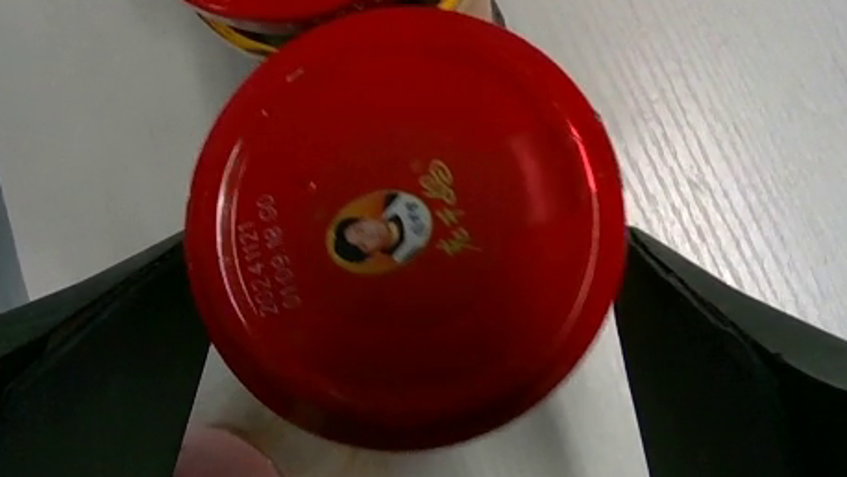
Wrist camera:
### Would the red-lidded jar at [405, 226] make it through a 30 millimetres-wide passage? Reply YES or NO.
NO.

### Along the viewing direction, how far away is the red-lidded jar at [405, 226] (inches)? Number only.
4.2

